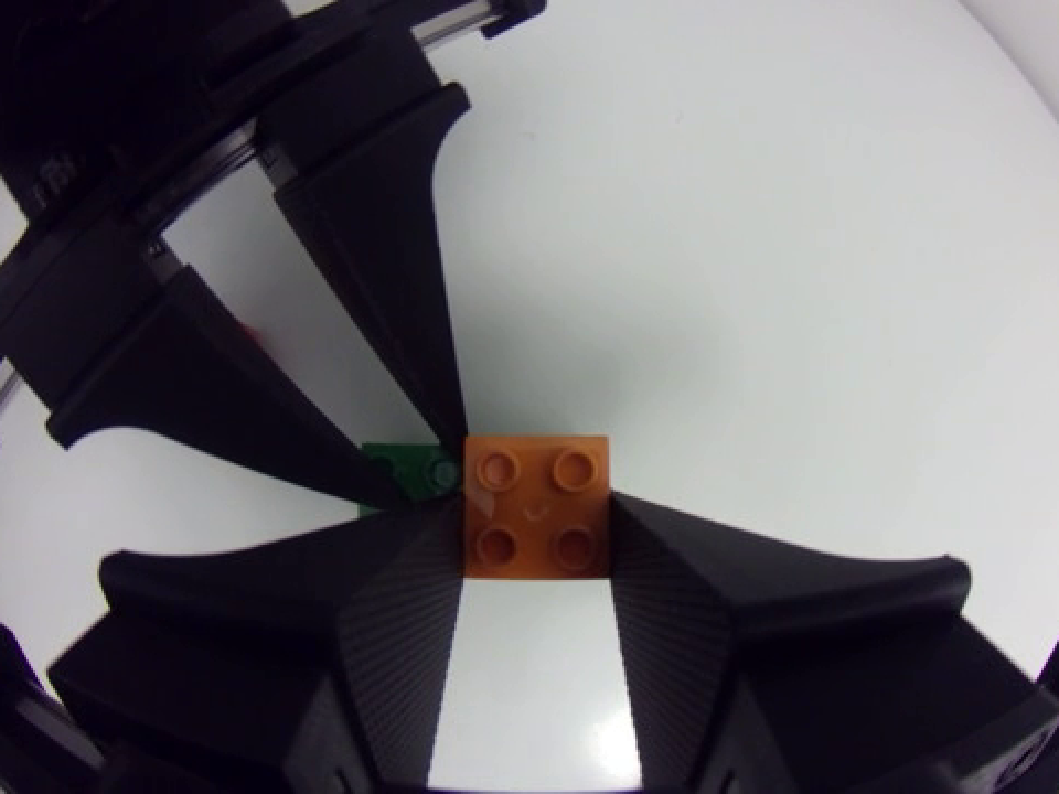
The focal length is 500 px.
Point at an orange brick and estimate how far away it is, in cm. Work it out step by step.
Pixel: (537, 506)
Opposite edges: (537, 437), (537, 578)
Apparent size = 578 - 437 = 141 px
Real size ~ 3.1 cm
Depth = focal length * real size / apparent size = 500 * 3.1 / 141 = 11.0 cm
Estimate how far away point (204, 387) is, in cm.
6.5
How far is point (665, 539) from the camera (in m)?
0.069
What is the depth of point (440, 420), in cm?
10.8
